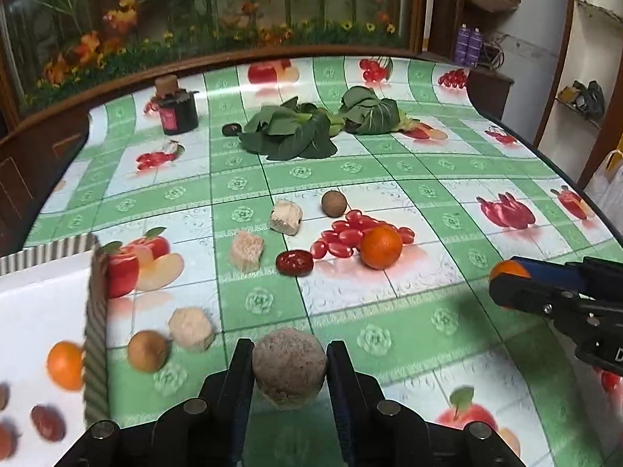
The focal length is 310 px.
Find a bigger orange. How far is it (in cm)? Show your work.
Location: (381, 246)
Edge pixels: (367, 233), (395, 261)
Span in pixels = √((395 − 367)² + (261 − 233)²) = 40 px
Physical span ≈ 3.0 cm
Depth = focal length × physical span / span in pixels = 310 × 3.0 / 40 = 23.2 cm
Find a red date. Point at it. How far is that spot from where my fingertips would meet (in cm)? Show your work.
Where the fingertips would meet: pixel (289, 357), depth ≈ 13.1 cm
Red date: pixel (294, 262), depth ≈ 22.2 cm
Forward = object depth − fingertip depth = 22.2 − 13.1 = 9.1 cm
Right of the fingertips ≈ 0.4 cm
Down from the fingertips ≈ -4.5 cm
Distance = √(forward² + right² + down²) = √(9.1² + 0.4² + (-4.5)²) = 10.2 cm
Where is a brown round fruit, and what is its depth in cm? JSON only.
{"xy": [147, 353], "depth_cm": 17.0}
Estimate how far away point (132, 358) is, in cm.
16.9
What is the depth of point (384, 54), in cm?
105.2
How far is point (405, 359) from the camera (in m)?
0.187
